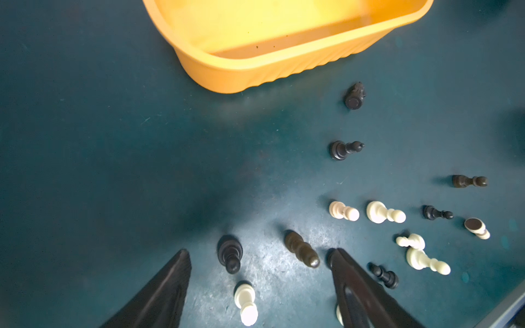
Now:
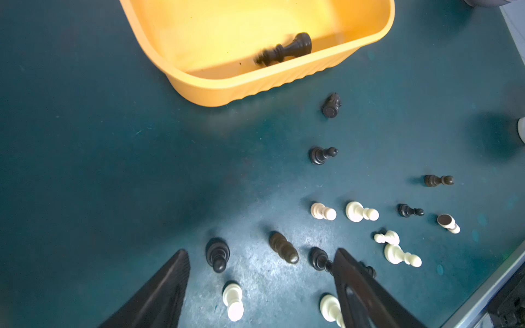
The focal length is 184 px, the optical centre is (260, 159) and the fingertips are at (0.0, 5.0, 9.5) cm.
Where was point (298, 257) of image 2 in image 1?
[318, 261]
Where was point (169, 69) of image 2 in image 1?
[181, 45]
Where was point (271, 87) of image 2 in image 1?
[290, 74]
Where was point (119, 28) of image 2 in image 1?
[128, 3]
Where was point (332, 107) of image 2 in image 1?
[357, 97]
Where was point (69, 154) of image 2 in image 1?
[74, 140]
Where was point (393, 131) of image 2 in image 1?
[420, 126]
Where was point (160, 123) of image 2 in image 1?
[171, 110]
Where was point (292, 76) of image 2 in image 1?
[313, 62]
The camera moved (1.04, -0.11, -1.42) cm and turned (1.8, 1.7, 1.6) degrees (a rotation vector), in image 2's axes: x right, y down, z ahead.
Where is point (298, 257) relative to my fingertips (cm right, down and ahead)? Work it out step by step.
Same point in image 1: (318, 261)
Lens distortion: small
Without the rotation = (318, 261) rotated by (-1.8, -1.7, -1.6) degrees = (316, 266)
Parallax in x = 316 - 298 = 18 px
Pixels from centre = 316 - 260 = 56 px
Depth = (focal length * move right - pixels from centre * move ahead) / parallax = (184 * 1.04 - 56 * (-1.42)) / 18 = (191.36 - (-79.52)) / 18 = 270.88 / 18 = 15.0 cm
Right of the camera: about 3.1 cm
Down from the camera: about 7.5 cm
From the fingertips = (right, down, depth) - fingertips = (3.1, 7.5, 15.0) - (0.0, 5.0, 9.5) = (3.1, 2.5, 5.5) cm
Between the fingers? no
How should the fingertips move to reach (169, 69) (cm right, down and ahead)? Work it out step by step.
Same point in image 1: (181, 45)
Lens distortion: small
Without the rotation = (181, 45) rotated by (-1.8, -1.7, -1.6) degrees = (173, 54)
Parallax in y = 54 - 69 = -15 px
Pixels from centre = 54 - 159 = -105 px
Depth = (focal length * move down - pixels from centre * move ahead) / parallax = (184 * (-0.11) - (-105) * (-1.42)) / (-15) = (-20.24 - 149.1) / (-15) = -169.34 / (-15) = 11.3 cm
Right of the camera: about -5.6 cm
Down from the camera: about -5.2 cm
From the fingertips = (right, down, depth) - fingertips = (-5.6, -5.2, 11.3) - (0.0, 5.0, 9.5) = (-5.6, -10.2, 1.8) cm
Between the fingers? no
